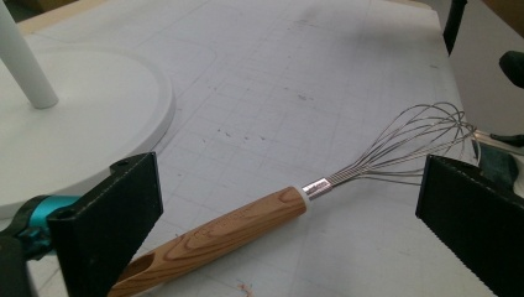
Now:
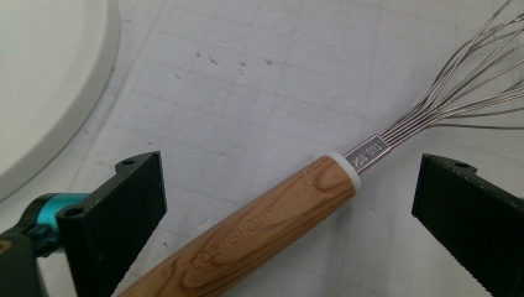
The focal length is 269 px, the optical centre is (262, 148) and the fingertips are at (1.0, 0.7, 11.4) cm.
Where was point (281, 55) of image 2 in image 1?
[271, 135]
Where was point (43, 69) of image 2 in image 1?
[125, 128]
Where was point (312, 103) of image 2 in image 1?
[288, 163]
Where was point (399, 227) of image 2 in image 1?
[343, 245]
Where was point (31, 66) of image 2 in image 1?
[119, 126]
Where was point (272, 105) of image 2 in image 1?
[261, 162]
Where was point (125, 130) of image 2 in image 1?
[165, 166]
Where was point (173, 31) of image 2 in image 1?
[206, 117]
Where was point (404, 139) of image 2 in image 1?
[341, 181]
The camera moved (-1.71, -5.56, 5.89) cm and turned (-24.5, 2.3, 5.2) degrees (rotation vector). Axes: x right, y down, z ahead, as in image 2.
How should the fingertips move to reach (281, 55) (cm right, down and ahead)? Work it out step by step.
Match in image 1: (271, 135)
Lens distortion: small
Without the rotation = (271, 135) rotated by (24.5, -2.3, -5.2) degrees = (253, 9)
Shift in y = 9 - 55 = -46 px
Pixels from centre = 9 - 148 = -139 px
Depth = (focal length * move down - pixels from centre * move ahead) / shift = (269 * (-5.56) - (-139) * 5.89) / (-46) = (-1495.64 - (-818.71)) / (-46) = -676.93 / (-46) = 14.7 cm
Right of the camera = (x - centre x) * depth / focal length = (281 - 262) * 14.7 / 269 = 1.0 cm
Down from the camera = (y - centre y) * depth / focal length = (55 - 148) * 14.7 / 269 = -5.1 cm
From the fingertips = (right, down, depth) - fingertips = (1.0, -5.1, 14.7) - (1.0, 0.7, 11.4) = (0.0, -5.8, 3.3) cm
Between the fingers? no
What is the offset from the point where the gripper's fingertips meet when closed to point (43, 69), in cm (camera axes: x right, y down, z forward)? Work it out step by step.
Match in image 1: (125, 128)
Lens distortion: small
Without the rotation = (125, 128) rotated by (24.5, -2.3, -5.2) degrees = (85, 15)
Shift in y = 15 - 69 = -54 px
Pixels from centre = 15 - 148 = -133 px
Depth = (focal length * move down - pixels from centre * move ahead) / shift = (269 * (-5.56) - (-133) * 5.89) / (-54) = (-1495.64 - (-783.37)) / (-54) = -712.27 / (-54) = 13.2 cm
Right of the camera = (x - centre x) * depth / focal length = (43 - 262) * 13.2 / 269 = -10.7 cm
Down from the camera = (y - centre y) * depth / focal length = (69 - 148) * 13.2 / 269 = -3.9 cm
From the fingertips = (right, down, depth) - fingertips = (-10.7, -3.9, 13.2) - (1.0, 0.7, 11.4) = (-11.7, -4.6, 1.8) cm
Between the fingers? no
